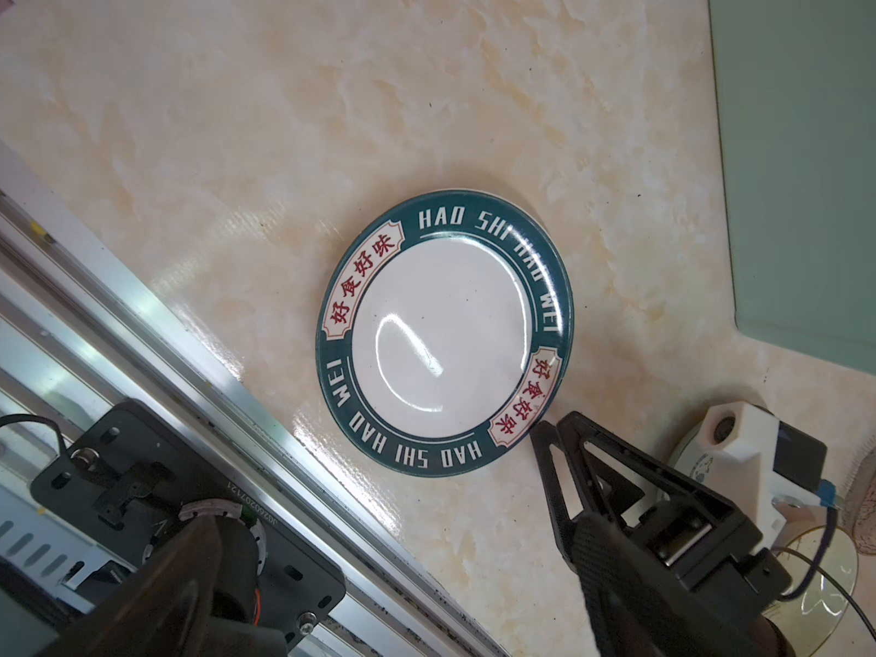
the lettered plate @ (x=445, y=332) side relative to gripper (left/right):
Right
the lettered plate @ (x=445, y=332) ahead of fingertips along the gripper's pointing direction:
16.6 centimetres
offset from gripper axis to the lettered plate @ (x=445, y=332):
Right: 3.5 centimetres, down: 3.4 centimetres
